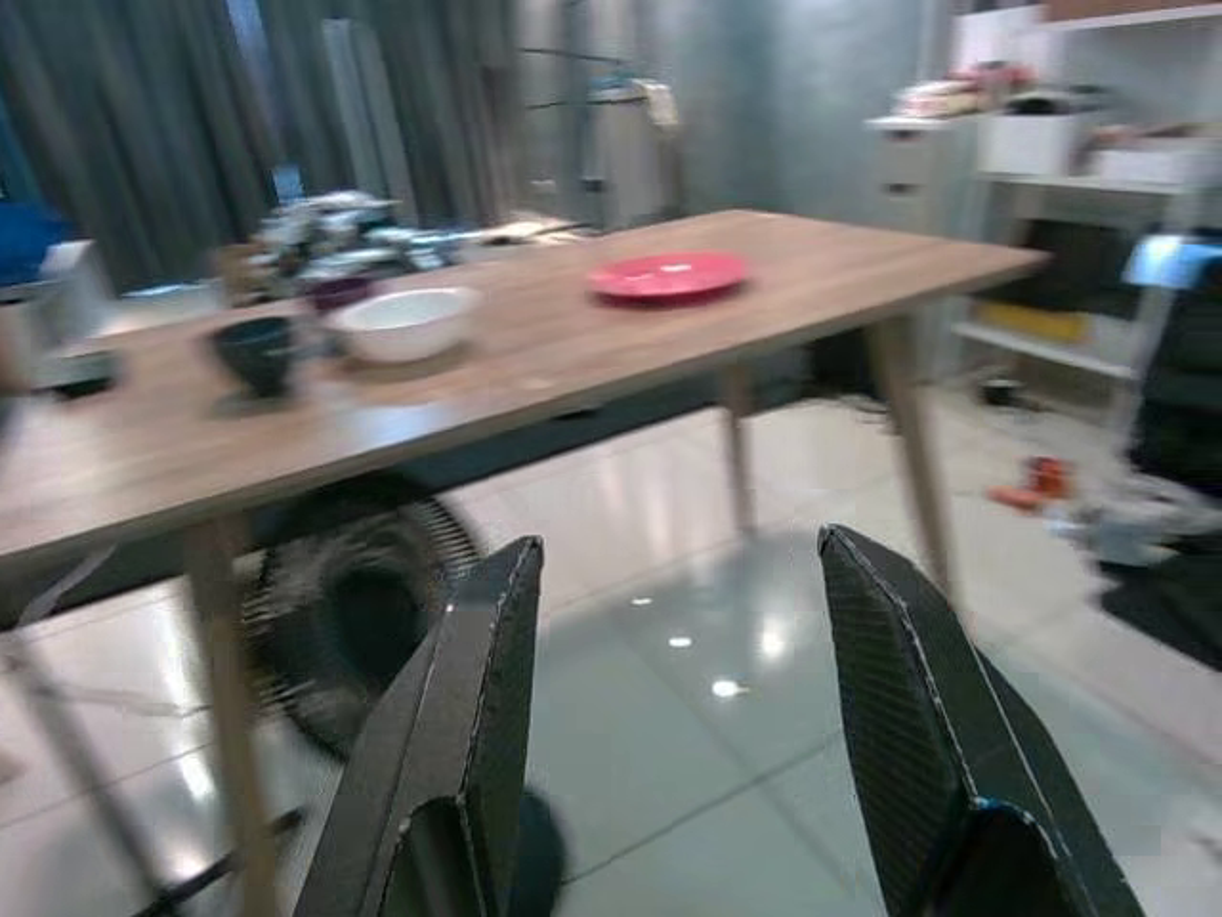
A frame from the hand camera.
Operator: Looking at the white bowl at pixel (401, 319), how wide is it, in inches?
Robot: Something like 5.6 inches.
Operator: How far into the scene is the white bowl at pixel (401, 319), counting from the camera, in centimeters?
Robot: The depth is 84.5 centimeters.
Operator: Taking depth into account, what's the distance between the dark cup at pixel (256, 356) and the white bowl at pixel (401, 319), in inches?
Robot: Around 6.6 inches.
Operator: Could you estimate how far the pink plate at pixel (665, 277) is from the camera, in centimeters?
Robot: It's roughly 97.4 centimeters from the lens.
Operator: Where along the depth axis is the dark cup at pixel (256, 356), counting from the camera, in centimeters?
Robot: The depth is 72.4 centimeters.
